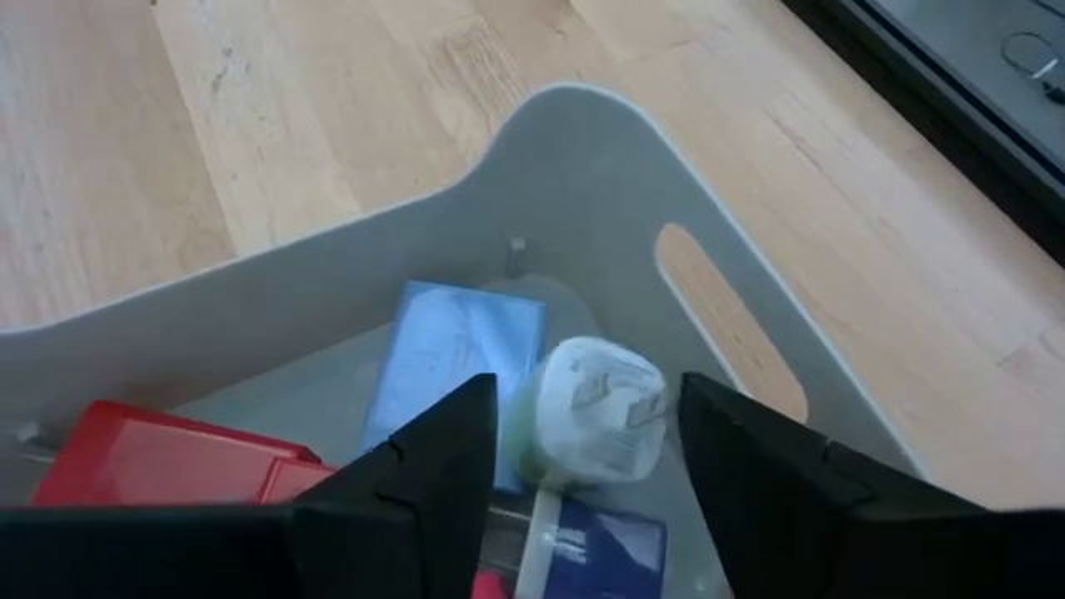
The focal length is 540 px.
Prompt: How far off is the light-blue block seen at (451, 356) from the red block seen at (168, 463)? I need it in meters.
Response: about 0.075 m

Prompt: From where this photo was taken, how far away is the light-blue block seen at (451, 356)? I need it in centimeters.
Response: about 15.2 cm

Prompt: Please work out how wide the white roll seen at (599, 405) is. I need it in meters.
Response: about 0.029 m

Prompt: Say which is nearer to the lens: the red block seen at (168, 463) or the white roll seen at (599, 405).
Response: the white roll

